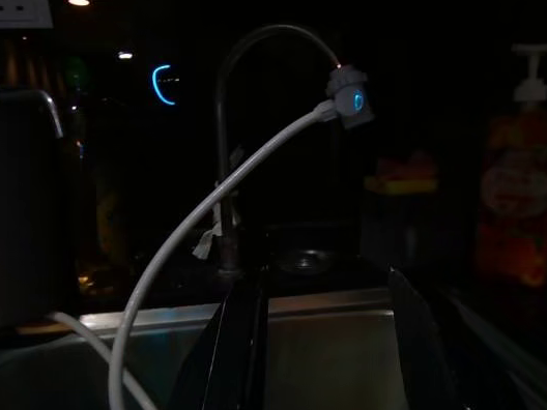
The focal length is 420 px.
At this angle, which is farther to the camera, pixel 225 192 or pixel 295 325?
pixel 295 325

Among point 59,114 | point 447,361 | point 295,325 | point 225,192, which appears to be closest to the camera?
point 447,361

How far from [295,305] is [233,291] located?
0.42 meters

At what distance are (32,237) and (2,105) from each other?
13.0cm

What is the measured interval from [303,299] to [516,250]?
0.834 feet

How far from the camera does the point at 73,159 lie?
0.47 metres

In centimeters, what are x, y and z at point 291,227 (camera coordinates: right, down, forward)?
(2.5, 3.1, 59.5)

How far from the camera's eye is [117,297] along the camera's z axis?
1.634ft

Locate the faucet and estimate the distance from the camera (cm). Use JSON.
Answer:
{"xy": [223, 118], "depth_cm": 49.7}

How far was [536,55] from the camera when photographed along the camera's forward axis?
451mm

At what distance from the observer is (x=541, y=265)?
0.45m

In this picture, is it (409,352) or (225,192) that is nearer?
(409,352)

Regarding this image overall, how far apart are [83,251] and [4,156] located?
132mm

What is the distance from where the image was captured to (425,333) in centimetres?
8.2

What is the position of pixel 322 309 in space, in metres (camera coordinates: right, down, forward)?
(0.059, 0.125, 0.497)

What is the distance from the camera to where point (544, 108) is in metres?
0.45

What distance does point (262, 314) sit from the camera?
85mm

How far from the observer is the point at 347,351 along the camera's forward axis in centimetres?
49.6
